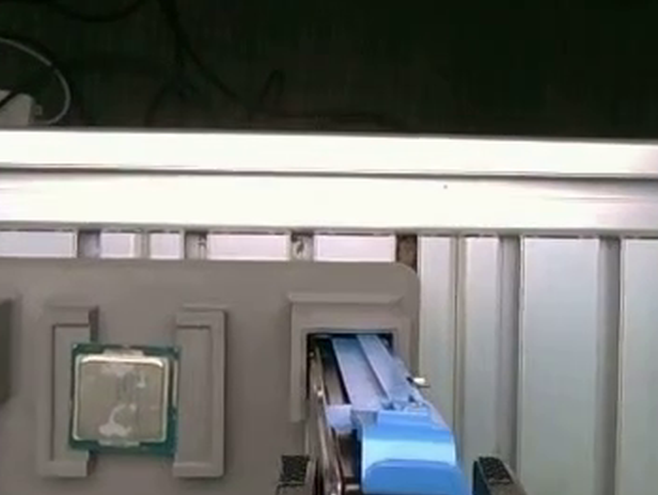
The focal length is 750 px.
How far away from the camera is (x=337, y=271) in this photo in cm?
27.7

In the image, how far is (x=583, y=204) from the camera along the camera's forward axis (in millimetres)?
284

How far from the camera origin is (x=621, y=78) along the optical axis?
3.630ft

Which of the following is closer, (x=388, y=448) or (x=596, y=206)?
(x=388, y=448)

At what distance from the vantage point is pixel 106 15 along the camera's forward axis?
108.9 cm

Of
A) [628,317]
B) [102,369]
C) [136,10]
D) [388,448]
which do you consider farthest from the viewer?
[136,10]

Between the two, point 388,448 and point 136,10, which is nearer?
point 388,448

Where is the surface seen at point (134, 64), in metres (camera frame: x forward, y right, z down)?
(1.094, -0.287, -0.270)

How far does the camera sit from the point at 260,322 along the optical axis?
0.275 meters

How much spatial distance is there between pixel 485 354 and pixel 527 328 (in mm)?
19

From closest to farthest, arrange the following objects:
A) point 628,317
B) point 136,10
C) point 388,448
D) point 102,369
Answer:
point 388,448
point 102,369
point 628,317
point 136,10

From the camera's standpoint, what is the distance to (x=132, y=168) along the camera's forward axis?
280mm

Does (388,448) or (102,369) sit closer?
(388,448)

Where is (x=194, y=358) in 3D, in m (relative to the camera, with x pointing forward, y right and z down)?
(0.268, -0.047, 0.039)

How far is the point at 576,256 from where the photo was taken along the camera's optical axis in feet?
0.935

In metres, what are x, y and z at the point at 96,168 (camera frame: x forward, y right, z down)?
(0.279, -0.086, -0.030)

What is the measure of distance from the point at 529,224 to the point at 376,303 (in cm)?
6.7

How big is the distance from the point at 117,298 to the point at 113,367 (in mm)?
25

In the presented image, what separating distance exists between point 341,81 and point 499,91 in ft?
0.785

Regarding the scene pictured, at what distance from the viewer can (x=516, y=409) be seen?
0.288m

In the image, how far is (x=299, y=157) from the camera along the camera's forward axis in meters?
0.280

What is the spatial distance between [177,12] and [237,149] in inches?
34.89

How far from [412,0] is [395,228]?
0.890 metres
